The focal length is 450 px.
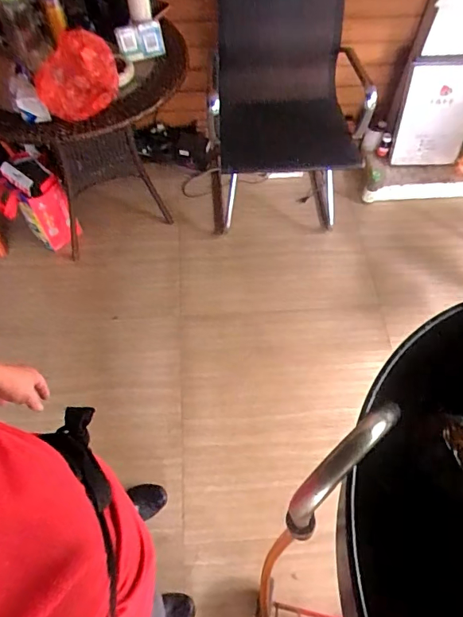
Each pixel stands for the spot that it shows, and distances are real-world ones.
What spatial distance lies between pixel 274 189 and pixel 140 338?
0.911 meters

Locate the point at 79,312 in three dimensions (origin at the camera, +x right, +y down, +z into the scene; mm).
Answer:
(-597, 14, 1745)

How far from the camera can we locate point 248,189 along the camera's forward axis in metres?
2.020

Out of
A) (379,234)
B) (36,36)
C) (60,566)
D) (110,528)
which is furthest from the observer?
(379,234)

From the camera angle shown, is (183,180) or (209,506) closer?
(209,506)

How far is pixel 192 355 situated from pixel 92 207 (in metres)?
0.739

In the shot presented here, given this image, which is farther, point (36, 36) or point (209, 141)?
point (209, 141)

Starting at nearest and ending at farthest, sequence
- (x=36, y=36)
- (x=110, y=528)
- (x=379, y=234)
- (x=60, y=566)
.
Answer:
1. (x=60, y=566)
2. (x=110, y=528)
3. (x=36, y=36)
4. (x=379, y=234)

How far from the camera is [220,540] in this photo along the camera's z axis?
1.371 m

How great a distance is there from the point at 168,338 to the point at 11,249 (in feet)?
2.482

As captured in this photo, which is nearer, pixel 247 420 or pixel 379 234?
pixel 247 420

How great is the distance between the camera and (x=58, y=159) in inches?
64.51

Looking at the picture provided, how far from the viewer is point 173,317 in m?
1.740

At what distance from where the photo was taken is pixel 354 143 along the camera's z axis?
1.686m

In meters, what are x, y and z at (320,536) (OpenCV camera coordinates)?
(0.267, 0.687, 1.342)

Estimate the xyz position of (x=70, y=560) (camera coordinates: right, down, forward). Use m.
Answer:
(-0.123, 0.193, 0.341)

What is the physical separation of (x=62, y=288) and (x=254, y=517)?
1.118 meters

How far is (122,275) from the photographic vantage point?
1.804 m

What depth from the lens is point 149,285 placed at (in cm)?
181.0

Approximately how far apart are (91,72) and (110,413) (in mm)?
1061

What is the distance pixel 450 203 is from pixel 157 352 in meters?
1.529

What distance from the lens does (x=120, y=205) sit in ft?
6.092

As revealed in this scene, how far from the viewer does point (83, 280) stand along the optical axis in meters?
1.791
